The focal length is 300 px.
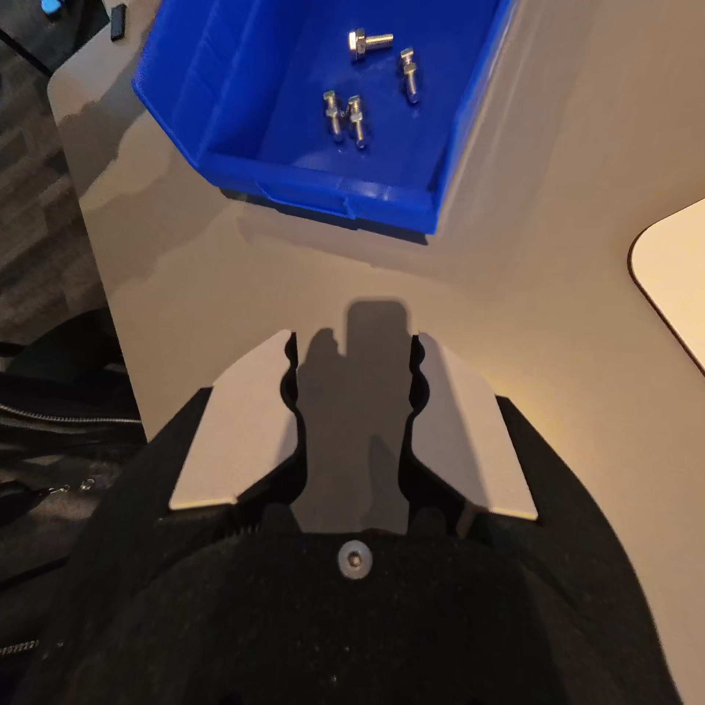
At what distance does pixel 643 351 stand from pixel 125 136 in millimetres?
525

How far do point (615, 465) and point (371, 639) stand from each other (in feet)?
0.72

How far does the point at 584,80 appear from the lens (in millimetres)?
217

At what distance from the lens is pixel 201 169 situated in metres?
0.24

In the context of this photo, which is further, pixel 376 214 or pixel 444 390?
pixel 376 214

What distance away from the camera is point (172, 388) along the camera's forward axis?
0.913 ft

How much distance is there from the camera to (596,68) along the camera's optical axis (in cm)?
21.6

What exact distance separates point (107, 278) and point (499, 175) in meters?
0.39

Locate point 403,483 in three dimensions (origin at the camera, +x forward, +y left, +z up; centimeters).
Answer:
(7.8, -1.3, -3.4)

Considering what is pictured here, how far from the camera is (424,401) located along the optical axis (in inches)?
3.60

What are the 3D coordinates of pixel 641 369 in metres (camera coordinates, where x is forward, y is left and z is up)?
(0.189, -0.185, -0.011)

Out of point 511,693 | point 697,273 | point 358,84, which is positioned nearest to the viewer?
point 511,693

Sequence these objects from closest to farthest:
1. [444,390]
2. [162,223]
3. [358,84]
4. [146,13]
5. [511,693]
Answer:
1. [511,693]
2. [444,390]
3. [358,84]
4. [162,223]
5. [146,13]

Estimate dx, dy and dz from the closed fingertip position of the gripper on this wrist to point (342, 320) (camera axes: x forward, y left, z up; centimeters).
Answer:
(10.0, 0.9, 1.8)

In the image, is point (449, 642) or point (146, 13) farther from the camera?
point (146, 13)

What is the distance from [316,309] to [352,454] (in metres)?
0.12

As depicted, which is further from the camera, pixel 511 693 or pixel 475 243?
pixel 475 243

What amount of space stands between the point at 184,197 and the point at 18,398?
0.24 m

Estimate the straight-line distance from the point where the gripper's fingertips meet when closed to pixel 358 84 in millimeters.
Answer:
260

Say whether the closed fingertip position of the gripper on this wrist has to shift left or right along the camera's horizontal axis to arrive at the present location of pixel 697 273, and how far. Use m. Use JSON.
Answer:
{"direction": "right", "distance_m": 0.214}

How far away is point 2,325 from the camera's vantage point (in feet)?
4.91

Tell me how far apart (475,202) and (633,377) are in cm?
16.1

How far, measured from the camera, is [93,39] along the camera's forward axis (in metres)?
0.37

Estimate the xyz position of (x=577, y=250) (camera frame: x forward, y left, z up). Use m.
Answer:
(0.206, -0.157, 0.071)

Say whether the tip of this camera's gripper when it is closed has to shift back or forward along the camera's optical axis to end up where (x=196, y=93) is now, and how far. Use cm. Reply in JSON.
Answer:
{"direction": "forward", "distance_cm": 7.7}

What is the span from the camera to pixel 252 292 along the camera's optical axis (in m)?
0.27

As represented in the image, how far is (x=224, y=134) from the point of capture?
24.8cm
